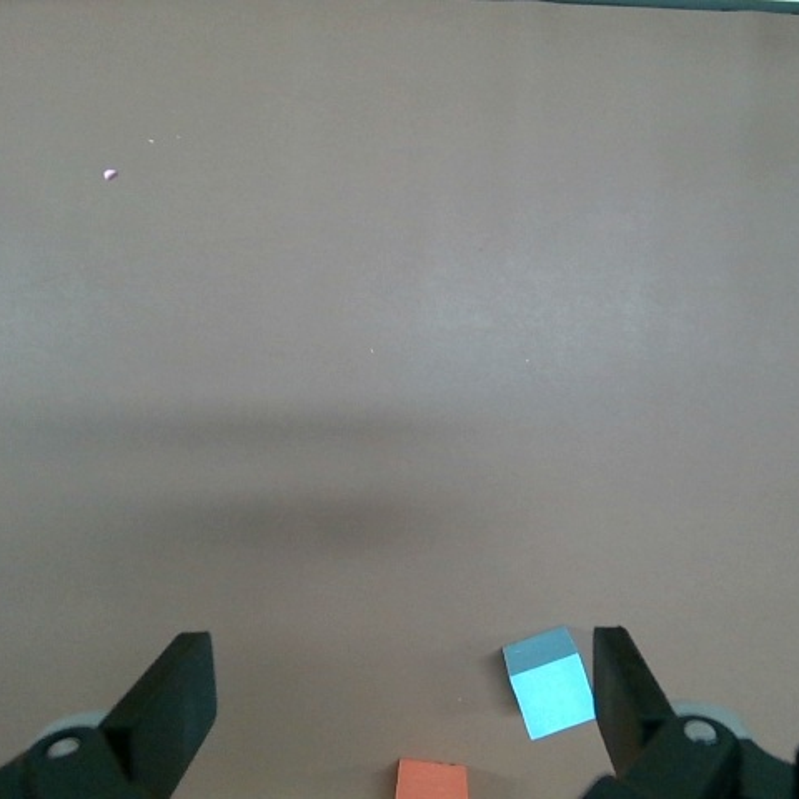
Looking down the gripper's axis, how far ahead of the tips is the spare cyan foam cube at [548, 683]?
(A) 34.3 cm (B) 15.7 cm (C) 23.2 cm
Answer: (A)
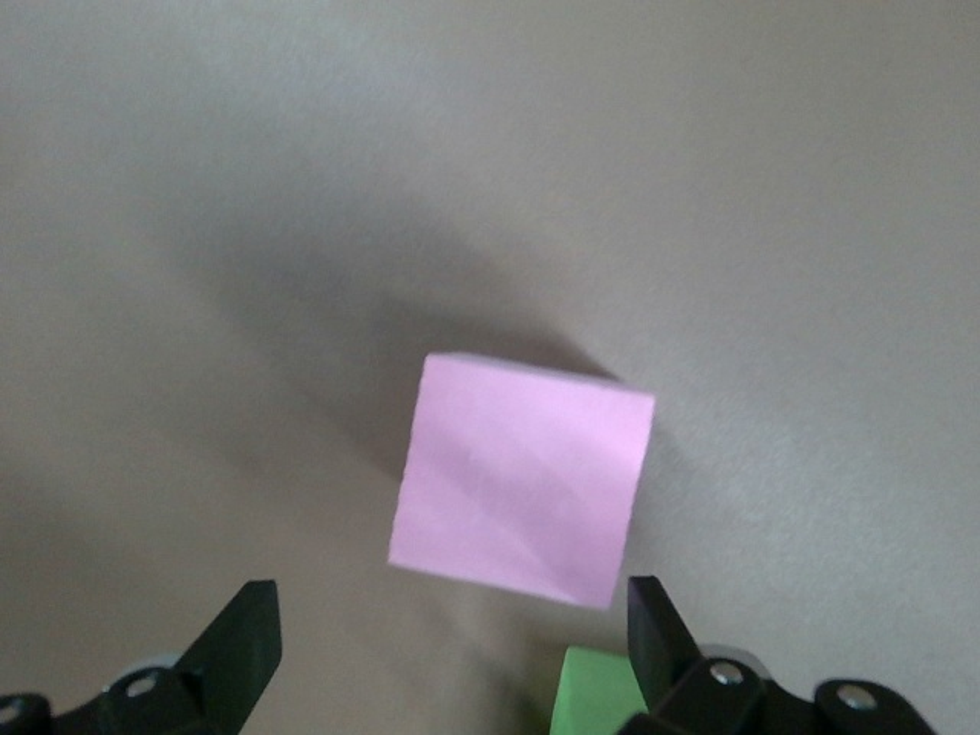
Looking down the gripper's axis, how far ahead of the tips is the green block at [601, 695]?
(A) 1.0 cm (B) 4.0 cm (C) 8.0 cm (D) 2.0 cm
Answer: (D)
